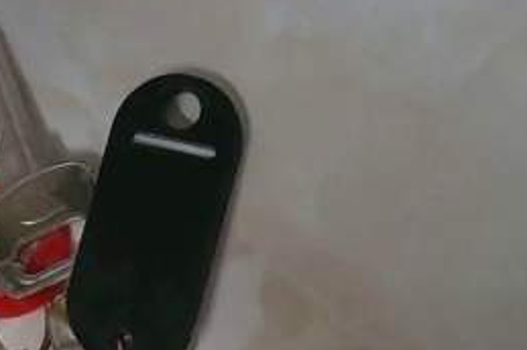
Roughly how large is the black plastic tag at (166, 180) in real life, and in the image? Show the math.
Real size ~ 4.4 cm
Endpoints: (124, 338), (194, 77)
Size in the image = sqrt((194 - 124)**2 + (338 - 77)**2) = 270 px
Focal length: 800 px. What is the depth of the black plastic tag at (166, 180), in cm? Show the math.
Distance = focal length * real size / size in the image = 800 * 4.4 / 270 = 13.0 cm
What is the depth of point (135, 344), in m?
0.130
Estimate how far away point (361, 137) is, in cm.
12.2
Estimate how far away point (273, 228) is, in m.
0.126
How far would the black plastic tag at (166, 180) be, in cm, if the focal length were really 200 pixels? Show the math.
Distance = focal length * real size / size in the image = 200 * 4.4 / 270 = 3.3 cm
